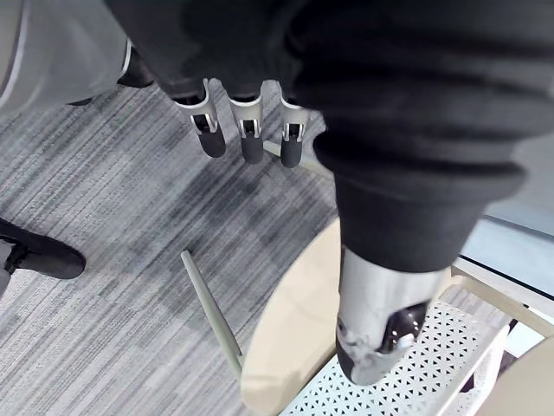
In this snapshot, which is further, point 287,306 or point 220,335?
point 220,335

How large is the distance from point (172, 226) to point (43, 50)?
1.558ft

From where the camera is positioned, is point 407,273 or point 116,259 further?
point 116,259

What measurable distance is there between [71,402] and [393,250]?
91.4 centimetres

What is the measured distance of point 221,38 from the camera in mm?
59

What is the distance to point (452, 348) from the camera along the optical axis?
1.083 ft

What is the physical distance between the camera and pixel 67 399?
63.5 cm

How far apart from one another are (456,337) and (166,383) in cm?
75.3

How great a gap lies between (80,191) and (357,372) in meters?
0.607

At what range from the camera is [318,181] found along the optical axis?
76.0cm

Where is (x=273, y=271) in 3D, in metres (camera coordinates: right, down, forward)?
(-0.027, 0.166, 0.790)

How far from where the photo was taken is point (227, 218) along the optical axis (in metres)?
0.665

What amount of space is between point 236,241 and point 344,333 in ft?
2.042

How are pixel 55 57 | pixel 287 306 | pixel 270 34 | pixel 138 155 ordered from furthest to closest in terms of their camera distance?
1. pixel 138 155
2. pixel 287 306
3. pixel 55 57
4. pixel 270 34

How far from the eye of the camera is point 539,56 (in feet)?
0.131

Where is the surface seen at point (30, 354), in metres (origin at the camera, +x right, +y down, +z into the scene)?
(-0.558, 0.305, 0.573)

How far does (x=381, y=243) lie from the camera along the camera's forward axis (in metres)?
0.067

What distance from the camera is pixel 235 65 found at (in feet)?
0.219

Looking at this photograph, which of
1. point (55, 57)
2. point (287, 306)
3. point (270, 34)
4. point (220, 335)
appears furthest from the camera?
point (220, 335)

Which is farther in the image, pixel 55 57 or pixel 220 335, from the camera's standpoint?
pixel 220 335

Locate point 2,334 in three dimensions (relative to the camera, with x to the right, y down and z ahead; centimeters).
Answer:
(-58.6, 24.6, 53.7)

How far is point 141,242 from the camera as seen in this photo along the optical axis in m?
0.594

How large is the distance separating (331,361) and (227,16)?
15.74 inches
